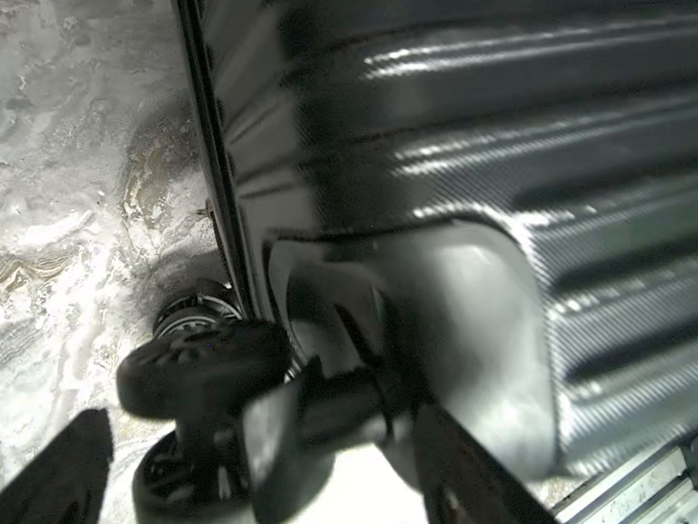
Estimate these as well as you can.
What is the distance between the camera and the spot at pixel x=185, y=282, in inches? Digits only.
10.7
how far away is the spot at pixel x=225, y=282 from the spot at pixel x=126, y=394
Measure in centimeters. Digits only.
19.2
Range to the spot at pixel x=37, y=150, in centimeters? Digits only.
22.7
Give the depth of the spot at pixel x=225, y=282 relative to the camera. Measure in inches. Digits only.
11.1
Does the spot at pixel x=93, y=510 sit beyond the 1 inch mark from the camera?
yep
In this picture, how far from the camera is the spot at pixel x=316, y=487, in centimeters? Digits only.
10.3
